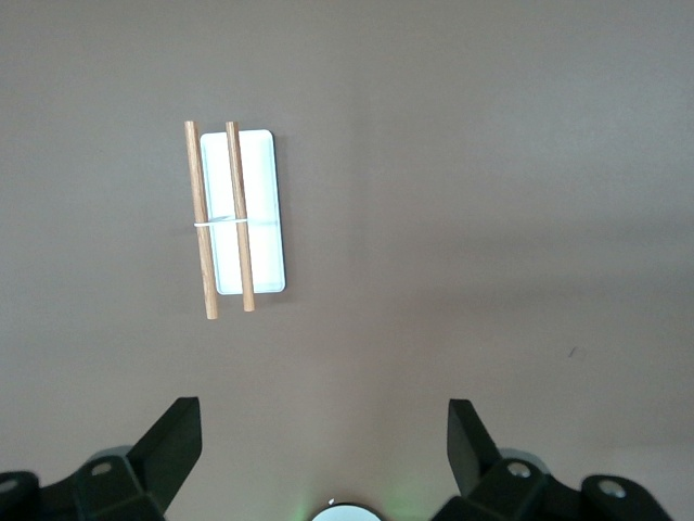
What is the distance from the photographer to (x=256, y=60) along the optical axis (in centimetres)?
60.1

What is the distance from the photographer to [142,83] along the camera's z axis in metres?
0.609

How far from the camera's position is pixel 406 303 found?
0.656m

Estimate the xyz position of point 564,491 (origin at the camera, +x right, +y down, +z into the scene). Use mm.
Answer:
(54, 57, 105)

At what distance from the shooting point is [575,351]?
2.175 ft

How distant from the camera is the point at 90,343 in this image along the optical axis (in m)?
0.679

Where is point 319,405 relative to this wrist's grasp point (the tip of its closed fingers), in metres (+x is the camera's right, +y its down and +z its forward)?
(-0.041, 0.167, 0.524)

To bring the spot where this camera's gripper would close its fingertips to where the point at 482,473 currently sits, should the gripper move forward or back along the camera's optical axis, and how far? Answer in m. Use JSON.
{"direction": "back", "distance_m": 0.051}

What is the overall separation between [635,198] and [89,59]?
830 mm

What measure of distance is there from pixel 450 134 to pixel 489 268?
21.0 cm

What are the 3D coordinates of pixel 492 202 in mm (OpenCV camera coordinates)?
(213, -94, 627)

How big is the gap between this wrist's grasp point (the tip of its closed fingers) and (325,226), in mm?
490

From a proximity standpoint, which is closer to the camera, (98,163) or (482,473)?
(482,473)

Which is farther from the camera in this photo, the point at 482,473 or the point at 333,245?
the point at 333,245

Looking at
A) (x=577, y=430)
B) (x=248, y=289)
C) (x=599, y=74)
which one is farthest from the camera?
(x=577, y=430)

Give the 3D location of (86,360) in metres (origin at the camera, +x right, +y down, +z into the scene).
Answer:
(-0.434, 0.157, 0.684)

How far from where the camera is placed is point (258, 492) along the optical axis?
718mm

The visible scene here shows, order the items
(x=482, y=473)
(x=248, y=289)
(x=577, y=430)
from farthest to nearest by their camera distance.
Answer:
(x=577, y=430)
(x=248, y=289)
(x=482, y=473)

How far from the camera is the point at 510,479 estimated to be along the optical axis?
101 millimetres

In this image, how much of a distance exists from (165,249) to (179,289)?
66 mm

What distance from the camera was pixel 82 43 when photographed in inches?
23.71

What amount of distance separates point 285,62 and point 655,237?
0.609 metres

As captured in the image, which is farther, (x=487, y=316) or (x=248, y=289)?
(x=487, y=316)

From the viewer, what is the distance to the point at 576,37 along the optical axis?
0.587 meters

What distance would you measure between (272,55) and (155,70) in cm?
17.3

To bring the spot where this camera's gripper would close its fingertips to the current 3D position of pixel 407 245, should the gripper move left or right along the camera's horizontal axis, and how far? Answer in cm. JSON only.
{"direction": "right", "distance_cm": 9.7}

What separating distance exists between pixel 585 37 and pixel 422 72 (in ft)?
0.761
